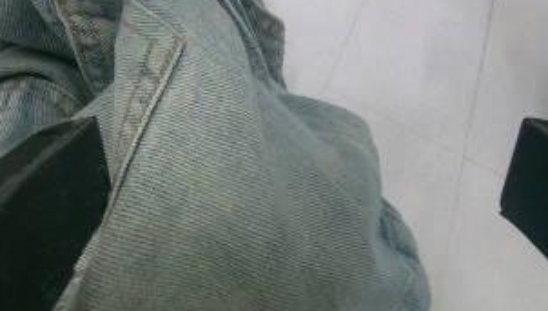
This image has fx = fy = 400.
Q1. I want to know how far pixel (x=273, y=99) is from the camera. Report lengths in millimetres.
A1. 122

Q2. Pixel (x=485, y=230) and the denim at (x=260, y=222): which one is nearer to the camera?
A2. denim at (x=260, y=222)

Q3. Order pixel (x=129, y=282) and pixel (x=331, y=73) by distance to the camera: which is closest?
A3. pixel (x=129, y=282)

